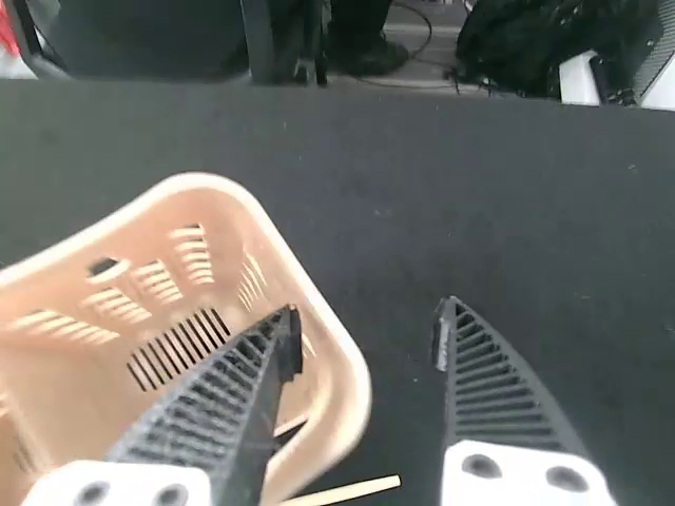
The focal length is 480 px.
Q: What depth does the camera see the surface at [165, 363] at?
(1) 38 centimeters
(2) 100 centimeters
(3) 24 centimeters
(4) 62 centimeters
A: 3
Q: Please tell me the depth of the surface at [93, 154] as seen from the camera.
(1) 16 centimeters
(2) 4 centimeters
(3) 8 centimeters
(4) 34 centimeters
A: 4
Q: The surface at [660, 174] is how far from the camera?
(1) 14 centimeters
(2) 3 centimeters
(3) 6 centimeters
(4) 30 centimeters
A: 4
